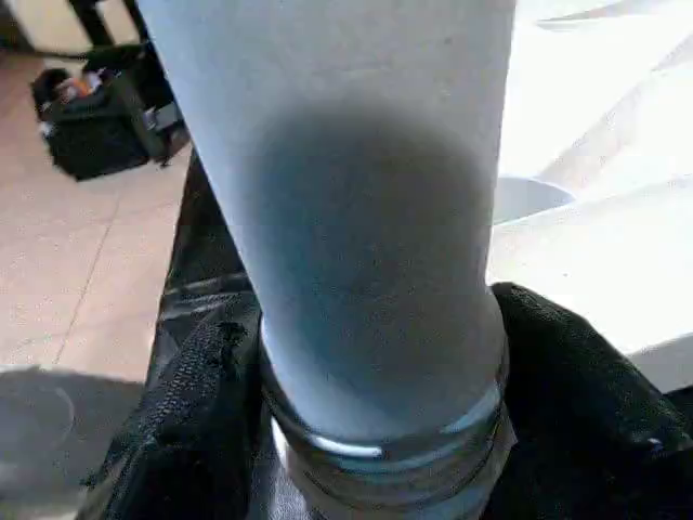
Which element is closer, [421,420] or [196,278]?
[421,420]

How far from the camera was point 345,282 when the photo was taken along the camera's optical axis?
0.194 feet

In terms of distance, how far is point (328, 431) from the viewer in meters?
0.079

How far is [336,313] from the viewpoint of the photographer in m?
0.063

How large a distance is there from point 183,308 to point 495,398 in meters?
0.135

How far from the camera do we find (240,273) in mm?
192

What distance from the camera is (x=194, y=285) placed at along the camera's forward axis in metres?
0.185

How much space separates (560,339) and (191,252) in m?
0.168

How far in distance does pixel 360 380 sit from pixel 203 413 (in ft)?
0.082

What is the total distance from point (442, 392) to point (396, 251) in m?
0.032

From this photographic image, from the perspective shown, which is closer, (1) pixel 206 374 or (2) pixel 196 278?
(1) pixel 206 374

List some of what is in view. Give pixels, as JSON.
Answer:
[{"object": "black bag", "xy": [102, 125]}]

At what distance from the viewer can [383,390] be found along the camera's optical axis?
72 millimetres

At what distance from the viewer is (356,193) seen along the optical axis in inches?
2.02

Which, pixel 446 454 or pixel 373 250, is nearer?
pixel 373 250

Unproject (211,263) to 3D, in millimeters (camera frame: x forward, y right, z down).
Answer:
(195, -60, -1)

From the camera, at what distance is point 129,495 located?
5.6cm

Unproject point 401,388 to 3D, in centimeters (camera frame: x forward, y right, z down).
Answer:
(7.2, 1.0, 2.1)
